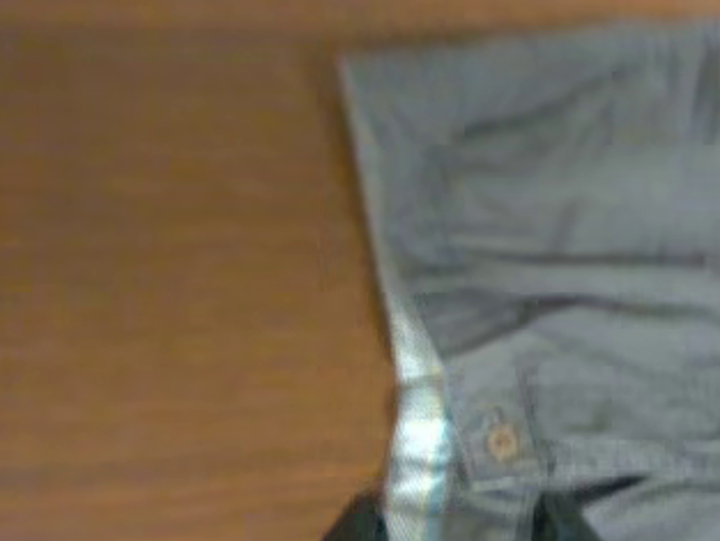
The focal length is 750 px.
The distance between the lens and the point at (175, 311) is 15.6 inches.
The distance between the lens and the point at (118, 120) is 16.8 inches.
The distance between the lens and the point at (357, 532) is 3.3 inches.
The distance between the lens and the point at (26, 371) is 15.3 inches.
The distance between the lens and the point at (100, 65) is 17.2 inches.
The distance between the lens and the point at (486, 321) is 15.6 inches.
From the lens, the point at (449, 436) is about 14.9 inches away.
